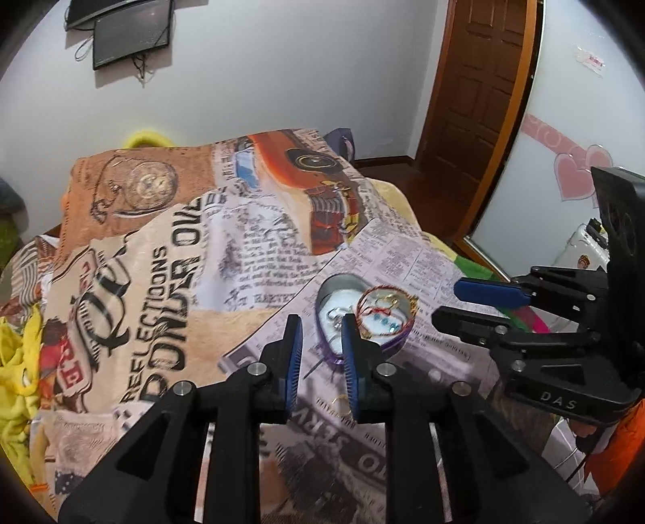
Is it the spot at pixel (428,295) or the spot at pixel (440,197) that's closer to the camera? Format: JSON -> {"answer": "spot at pixel (428,295)"}
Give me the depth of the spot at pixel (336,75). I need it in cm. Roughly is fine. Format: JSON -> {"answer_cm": 122}
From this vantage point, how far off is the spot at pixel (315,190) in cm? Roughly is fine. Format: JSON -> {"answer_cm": 49}
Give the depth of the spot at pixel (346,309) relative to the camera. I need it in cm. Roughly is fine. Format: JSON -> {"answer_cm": 25}
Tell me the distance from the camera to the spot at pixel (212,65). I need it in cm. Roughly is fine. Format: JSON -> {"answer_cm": 85}
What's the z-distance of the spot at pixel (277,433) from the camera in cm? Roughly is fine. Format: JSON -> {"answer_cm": 15}
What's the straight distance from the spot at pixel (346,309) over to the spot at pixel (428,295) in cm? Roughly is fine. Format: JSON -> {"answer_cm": 11}
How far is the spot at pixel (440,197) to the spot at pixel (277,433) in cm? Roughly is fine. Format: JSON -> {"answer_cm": 194}
